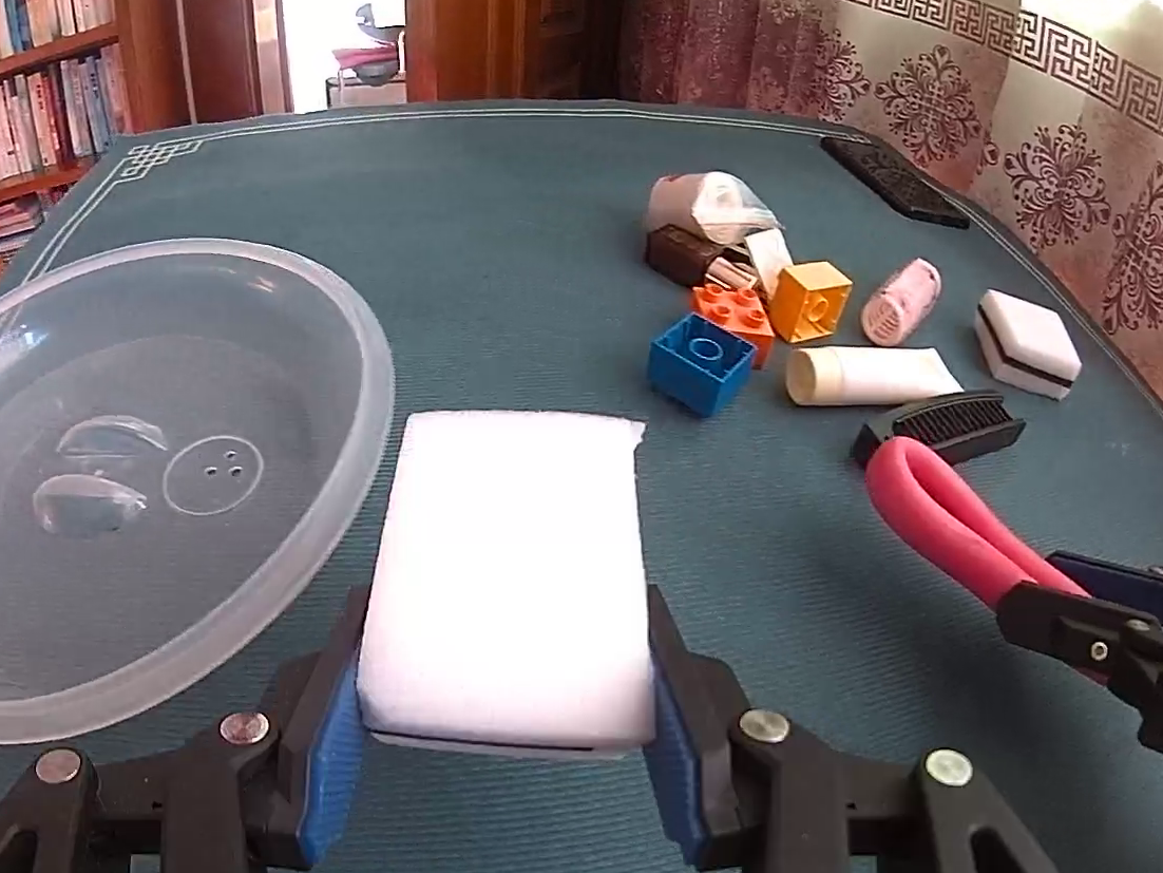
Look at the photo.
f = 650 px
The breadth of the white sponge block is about five centimetres.
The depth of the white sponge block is eleven centimetres.
